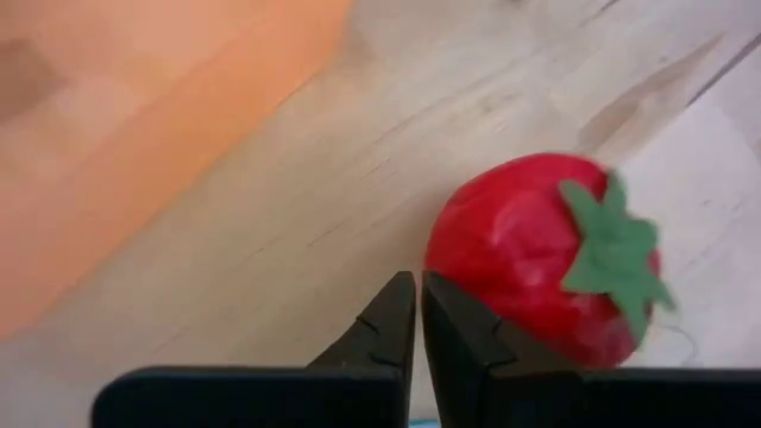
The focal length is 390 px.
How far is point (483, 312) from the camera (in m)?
0.078
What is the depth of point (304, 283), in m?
0.143
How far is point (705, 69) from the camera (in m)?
0.167
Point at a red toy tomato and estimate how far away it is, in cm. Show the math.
Pixel: (511, 235)
Edge pixels: (463, 186), (651, 304)
Size in pixels = √((651 − 463)² + (304 − 186)²) = 222 px
Real size ≈ 5.6 cm
Distance = focal length × real size ÷ size in pixels = 390 × 5.6 ÷ 222 = 9.8 cm
